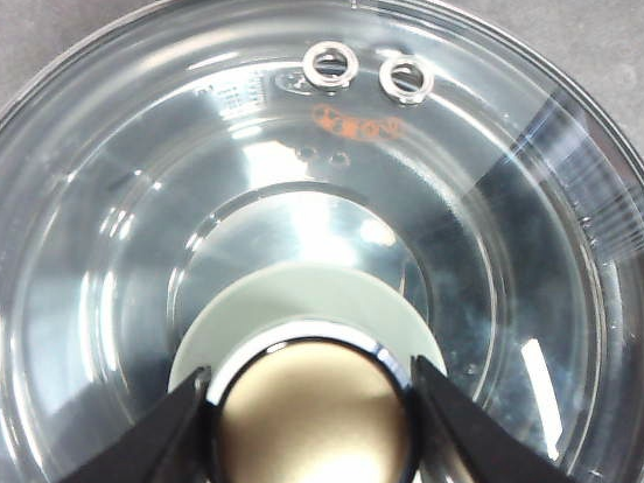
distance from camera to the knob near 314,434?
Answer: Looks like 0.083 m.
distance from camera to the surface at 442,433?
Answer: Looks like 0.077 m.
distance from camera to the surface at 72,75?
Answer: Looks like 0.164 m.
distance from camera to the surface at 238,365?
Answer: Looks like 0.088 m.
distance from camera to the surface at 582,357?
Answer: Looks like 0.197 m.
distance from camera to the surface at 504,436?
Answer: Looks like 0.074 m.
